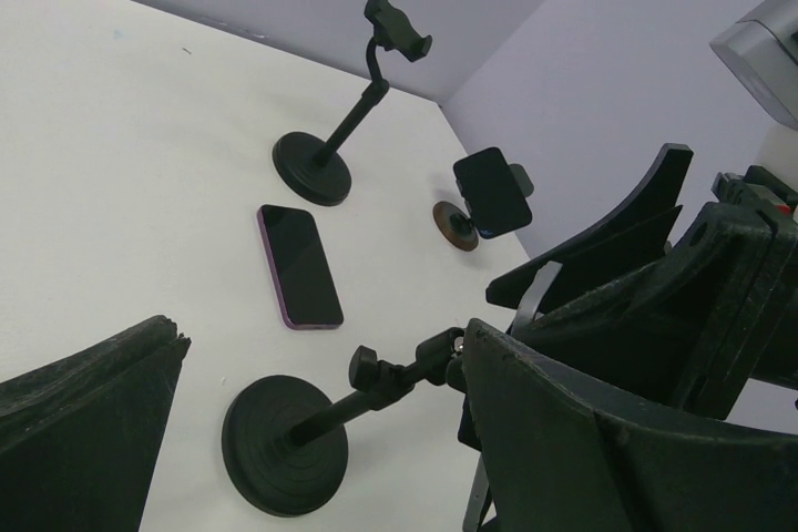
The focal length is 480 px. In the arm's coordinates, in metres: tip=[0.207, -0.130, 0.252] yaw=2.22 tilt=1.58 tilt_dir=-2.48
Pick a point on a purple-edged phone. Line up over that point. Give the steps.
Purple-edged phone: pixel (309, 304)
Spot straight below the gripper: (118, 498)
Gap right in the picture ≈ 0.130 m
Gap up in the picture ≈ 0.204 m
Picture right, in the arm's axes = (cos(yaw), sin(yaw)) = (cos(2.22), sin(2.22)) = (-0.605, 0.797)
Picture up, in the arm's axes = (-sin(yaw), cos(yaw)) = (-0.797, -0.605)
Move = gap right * picture right + gap up * picture up = 0.130 * (-0.605, 0.797) + 0.204 * (-0.797, -0.605) = (-0.241, -0.020) m
Goal = tip + move = (0.207, -0.130) + (-0.241, -0.020) = (-0.034, -0.150) m
Length of the move = sqrt((-0.241)^2 + (-0.020)^2) = 0.242 m
Lined up already (within 0.02 m)? 0.242 >= 0.02, so no
